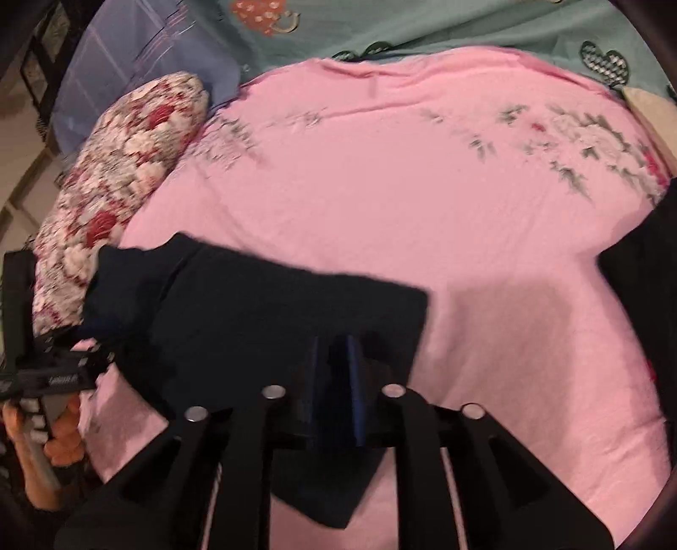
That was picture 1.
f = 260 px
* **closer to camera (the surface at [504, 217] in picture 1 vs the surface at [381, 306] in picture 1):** The surface at [381, 306] in picture 1
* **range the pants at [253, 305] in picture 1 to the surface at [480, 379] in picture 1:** 15 cm
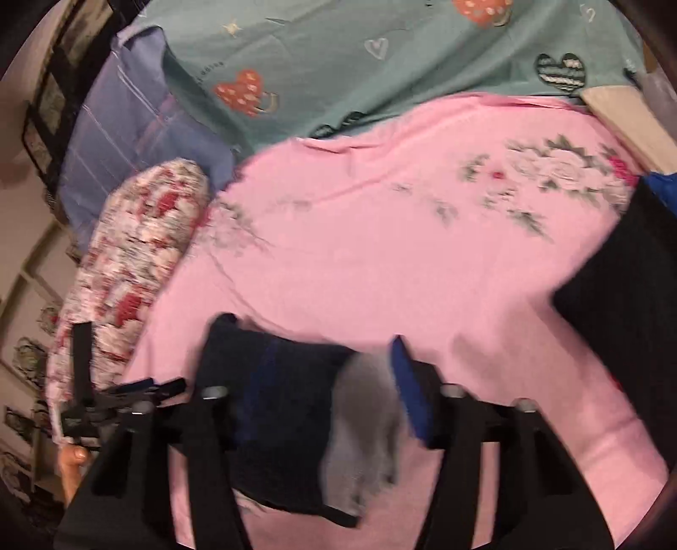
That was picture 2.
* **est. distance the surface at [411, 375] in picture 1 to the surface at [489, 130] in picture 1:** 28 cm
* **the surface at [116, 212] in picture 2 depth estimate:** 60 cm
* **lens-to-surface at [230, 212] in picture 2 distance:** 55 cm
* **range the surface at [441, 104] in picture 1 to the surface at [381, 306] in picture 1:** 30 cm
